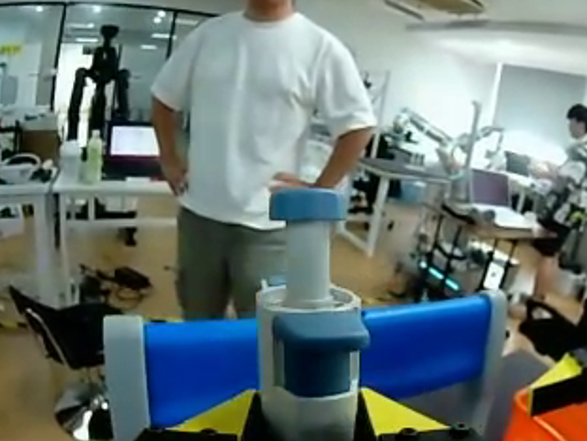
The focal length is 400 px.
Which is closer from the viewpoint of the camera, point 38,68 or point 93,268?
point 93,268

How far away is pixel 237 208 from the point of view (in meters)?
1.072

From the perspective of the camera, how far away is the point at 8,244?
7.902 feet

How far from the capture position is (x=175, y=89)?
1120mm

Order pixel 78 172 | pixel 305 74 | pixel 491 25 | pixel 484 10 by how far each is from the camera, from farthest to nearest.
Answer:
pixel 491 25
pixel 484 10
pixel 78 172
pixel 305 74

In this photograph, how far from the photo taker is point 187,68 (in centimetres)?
109.3

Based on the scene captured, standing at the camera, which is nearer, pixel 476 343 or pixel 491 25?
pixel 476 343

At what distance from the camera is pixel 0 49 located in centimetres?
397.8

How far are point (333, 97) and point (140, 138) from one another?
46.13 inches

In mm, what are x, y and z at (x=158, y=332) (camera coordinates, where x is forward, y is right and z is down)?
(198, -72, 59)

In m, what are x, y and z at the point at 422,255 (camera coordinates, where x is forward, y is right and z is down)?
(2.973, 0.995, 0.264)

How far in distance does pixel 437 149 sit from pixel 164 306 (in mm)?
2097

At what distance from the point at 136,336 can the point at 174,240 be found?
3.012 meters

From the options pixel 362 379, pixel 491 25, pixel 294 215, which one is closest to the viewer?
pixel 294 215

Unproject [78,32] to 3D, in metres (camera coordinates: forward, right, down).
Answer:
(4.472, -2.950, -2.602)

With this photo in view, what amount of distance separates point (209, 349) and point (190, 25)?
5827mm

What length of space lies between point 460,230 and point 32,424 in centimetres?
218.8

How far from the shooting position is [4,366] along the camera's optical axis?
134.4 cm

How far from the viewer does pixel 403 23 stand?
4893 millimetres

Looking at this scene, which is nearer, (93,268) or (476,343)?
(476,343)

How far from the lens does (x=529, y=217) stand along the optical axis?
2.258m

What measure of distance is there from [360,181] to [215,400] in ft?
14.442

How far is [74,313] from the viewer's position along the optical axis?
123.0 centimetres
